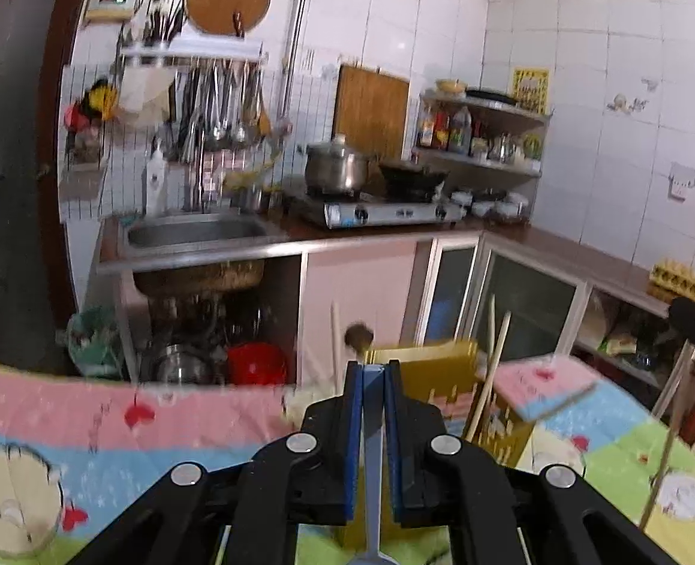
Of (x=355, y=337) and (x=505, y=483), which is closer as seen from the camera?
(x=505, y=483)

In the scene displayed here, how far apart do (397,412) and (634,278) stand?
1.634 metres

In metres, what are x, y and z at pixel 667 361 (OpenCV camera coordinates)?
(1.289, 0.326, 1.062)

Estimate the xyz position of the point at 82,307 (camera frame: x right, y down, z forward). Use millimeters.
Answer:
(-1109, 103, 1254)

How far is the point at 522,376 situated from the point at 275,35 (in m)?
1.527

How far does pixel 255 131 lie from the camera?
1.358m

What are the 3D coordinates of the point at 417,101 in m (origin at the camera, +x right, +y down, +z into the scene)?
(0.371, -0.994, 1.833)

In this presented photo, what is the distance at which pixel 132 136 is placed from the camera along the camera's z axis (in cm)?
115.2

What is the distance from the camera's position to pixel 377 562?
0.429ft

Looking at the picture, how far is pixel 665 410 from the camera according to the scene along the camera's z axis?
94.1cm

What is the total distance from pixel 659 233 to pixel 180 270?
6.628 feet

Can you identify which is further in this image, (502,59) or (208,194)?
(502,59)

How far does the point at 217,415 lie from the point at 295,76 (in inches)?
57.57

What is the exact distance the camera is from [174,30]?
103.6 cm

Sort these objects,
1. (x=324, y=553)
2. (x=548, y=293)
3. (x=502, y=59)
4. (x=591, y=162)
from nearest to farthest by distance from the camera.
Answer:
1. (x=324, y=553)
2. (x=548, y=293)
3. (x=591, y=162)
4. (x=502, y=59)

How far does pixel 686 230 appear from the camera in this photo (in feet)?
3.892

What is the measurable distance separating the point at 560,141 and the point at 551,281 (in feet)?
3.007

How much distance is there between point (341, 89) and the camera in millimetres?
1547

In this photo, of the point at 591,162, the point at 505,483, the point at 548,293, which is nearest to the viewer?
the point at 505,483

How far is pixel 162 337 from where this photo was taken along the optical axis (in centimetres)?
136.8

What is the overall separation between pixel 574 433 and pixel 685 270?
1.405 meters

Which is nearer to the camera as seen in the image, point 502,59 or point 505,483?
point 505,483

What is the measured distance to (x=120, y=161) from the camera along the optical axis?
3.809 feet
